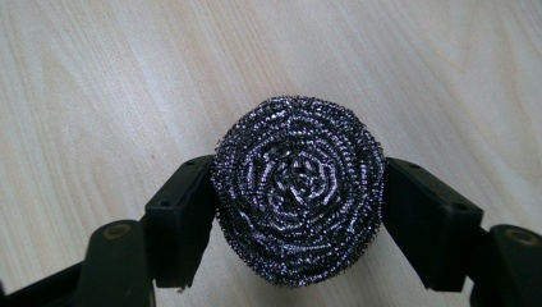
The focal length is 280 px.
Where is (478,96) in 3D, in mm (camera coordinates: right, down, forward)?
(91, -25, 120)

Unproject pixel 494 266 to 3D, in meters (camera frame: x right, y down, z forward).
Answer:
(0.046, 0.023, 0.056)

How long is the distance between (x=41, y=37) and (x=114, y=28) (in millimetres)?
34

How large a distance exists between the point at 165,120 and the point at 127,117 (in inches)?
0.69

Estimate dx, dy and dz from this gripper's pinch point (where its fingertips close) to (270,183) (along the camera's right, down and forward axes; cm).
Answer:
(-0.9, 0.0, -3.7)

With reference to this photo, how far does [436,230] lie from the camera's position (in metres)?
0.07

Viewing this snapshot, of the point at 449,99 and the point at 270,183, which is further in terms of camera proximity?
the point at 449,99

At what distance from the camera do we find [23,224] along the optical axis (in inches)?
4.79

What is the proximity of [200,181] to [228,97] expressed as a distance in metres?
0.06

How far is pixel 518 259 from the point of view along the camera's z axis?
5.4cm

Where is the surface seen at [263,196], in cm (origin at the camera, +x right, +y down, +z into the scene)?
(-0.2, 1.1, 7.6)

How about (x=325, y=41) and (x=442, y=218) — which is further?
(x=325, y=41)

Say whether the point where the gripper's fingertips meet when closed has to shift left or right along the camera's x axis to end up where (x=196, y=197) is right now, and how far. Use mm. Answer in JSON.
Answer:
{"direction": "left", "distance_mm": 29}

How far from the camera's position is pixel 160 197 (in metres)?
0.07

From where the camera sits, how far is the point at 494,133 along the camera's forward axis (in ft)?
0.39

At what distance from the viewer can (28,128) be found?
0.12 meters

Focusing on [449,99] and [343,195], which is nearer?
[343,195]

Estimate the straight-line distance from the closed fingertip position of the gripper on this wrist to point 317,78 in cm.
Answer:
4.4

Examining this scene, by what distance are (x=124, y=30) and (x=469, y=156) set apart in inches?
6.41

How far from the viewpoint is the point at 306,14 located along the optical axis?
0.405 ft

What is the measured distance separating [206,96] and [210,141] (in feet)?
0.07

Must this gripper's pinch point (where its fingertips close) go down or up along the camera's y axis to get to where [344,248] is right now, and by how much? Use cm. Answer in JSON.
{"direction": "down", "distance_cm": 1.7}

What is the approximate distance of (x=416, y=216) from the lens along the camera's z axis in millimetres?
73

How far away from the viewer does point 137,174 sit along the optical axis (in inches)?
4.80

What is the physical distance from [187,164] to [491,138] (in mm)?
126
